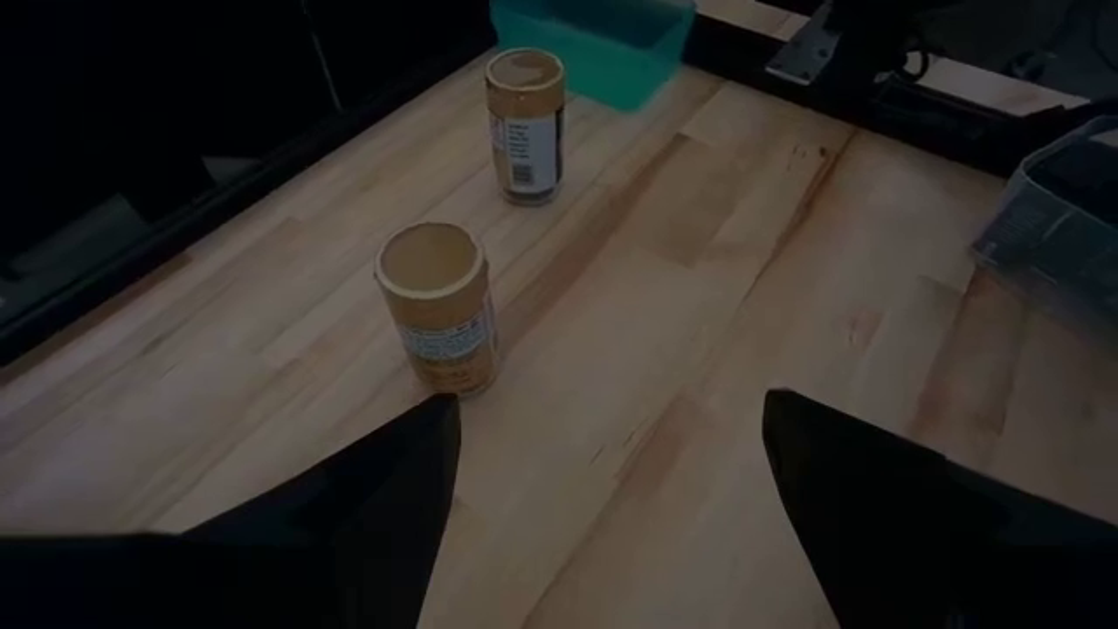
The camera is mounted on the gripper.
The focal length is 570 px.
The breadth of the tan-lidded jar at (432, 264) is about 54 mm.
